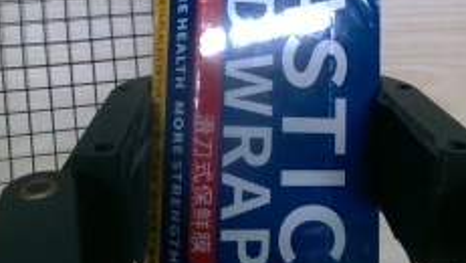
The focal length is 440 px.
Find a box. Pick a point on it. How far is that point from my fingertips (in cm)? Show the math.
Where the fingertips would meet: at (253, 110), depth ~ 11.4 cm
Box: at (265, 247), depth ~ 8.5 cm
Forward = object depth - fingertip depth = 8.5 - 11.4 = -2.9 cm
Right of the fingertips ~ 0.0 cm
Down from the fingertips ~ 2.5 cm
Distance = sqrt(forward**2 + right**2 + down**2) = sqrt((-2.9)**2 + 0.0**2 + 2.5**2) = 3.8 cm
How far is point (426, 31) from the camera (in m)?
0.29
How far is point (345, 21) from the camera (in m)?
0.09
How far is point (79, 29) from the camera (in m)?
0.26
